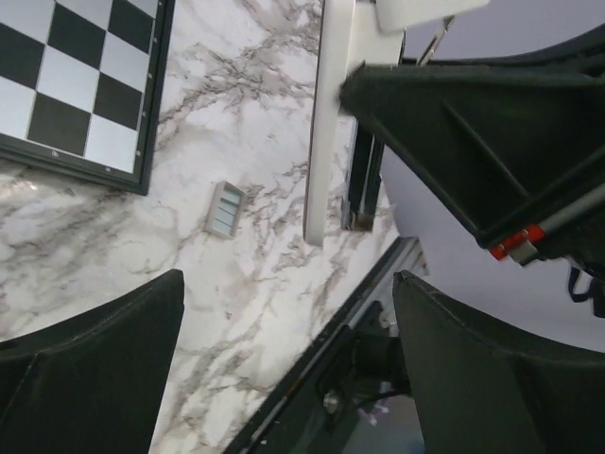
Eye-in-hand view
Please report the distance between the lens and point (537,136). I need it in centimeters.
13 centimeters.
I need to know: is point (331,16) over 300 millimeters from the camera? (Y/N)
N.
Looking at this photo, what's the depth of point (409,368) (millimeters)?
127 millimeters.
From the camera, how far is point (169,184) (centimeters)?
34 centimeters.
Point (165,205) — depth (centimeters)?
34 centimeters.
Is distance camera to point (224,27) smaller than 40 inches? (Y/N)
Y.
